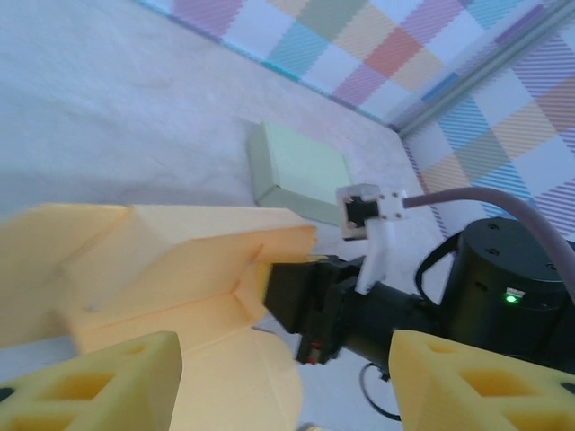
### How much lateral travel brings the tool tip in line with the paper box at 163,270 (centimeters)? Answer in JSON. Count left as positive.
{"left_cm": 7.9}

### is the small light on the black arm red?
No, it's green.

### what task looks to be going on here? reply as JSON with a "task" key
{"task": "handling the flap or side of an open pale orange box with robot grippers"}

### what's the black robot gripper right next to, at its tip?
Its tip is at the edge of an open, pale orange box.

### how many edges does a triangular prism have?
A triangular prism has nine edges.

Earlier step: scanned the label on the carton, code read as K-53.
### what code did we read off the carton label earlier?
The carton label code was K-53.

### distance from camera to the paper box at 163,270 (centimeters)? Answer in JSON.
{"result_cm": 23.3}

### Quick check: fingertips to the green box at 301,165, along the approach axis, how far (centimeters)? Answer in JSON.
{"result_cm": 36.2}

